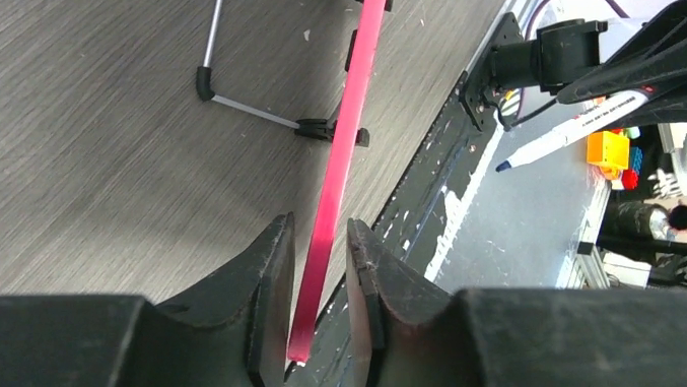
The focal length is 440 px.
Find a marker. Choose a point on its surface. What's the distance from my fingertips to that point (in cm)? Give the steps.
Where the fingertips would meet: at (318, 225), depth ≈ 14.9 cm
Marker: at (622, 103), depth ≈ 20.3 cm
Forward = object depth − fingertip depth = 20.3 − 14.9 = 5.4 cm
Right of the fingertips ≈ 14.1 cm
Down from the fingertips ≈ -5.0 cm
Straight-line distance = √(forward² + right² + down²) = √(5.4² + 14.1² + (-5.0)²) = 15.9 cm
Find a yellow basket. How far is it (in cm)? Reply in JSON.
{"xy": [608, 154], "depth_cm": 89.0}
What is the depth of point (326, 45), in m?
0.418
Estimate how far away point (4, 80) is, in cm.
25.1
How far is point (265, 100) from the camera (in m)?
0.373
